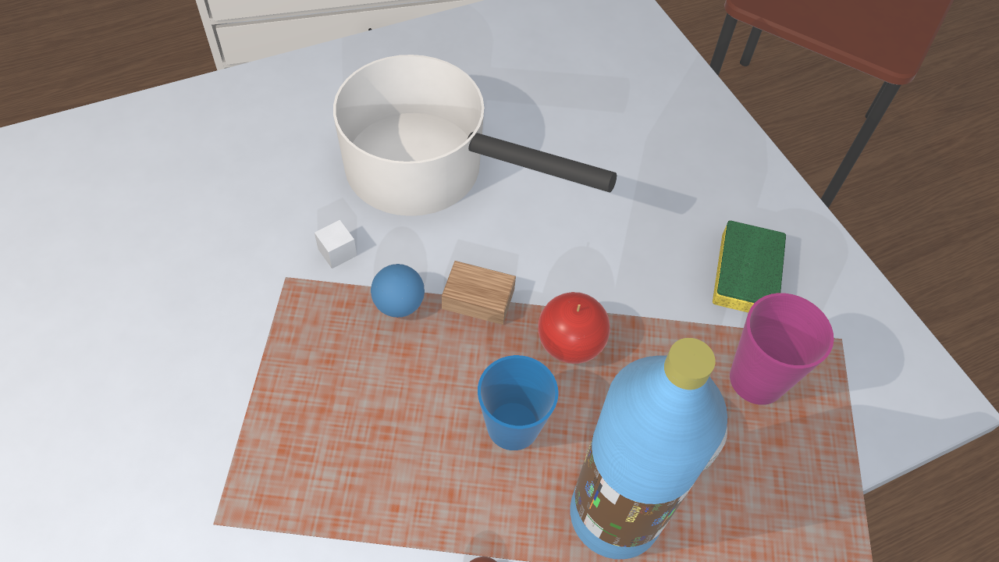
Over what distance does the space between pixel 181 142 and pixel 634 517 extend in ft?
2.332

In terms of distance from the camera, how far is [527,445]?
0.832m

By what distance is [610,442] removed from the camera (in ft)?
2.026

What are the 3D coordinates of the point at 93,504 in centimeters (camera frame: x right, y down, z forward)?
(-37.9, 20.9, 79.1)

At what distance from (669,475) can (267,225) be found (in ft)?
1.884

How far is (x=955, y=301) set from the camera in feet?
6.683

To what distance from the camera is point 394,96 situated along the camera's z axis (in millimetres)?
1050

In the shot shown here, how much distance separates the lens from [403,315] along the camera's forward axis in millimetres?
894

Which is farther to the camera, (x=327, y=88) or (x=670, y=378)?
(x=327, y=88)

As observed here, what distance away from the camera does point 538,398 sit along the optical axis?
2.734 feet

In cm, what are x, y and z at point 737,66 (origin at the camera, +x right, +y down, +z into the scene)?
(68.8, -62.0, 245.6)

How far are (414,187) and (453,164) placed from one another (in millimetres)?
51

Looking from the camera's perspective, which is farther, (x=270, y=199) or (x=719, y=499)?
(x=270, y=199)

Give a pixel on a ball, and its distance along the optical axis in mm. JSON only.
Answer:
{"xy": [397, 290], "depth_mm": 873}

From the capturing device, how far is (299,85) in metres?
1.102

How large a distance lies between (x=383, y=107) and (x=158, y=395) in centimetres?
43.6

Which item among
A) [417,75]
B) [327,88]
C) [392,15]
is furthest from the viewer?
[392,15]

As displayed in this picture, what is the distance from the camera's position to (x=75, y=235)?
3.141 ft
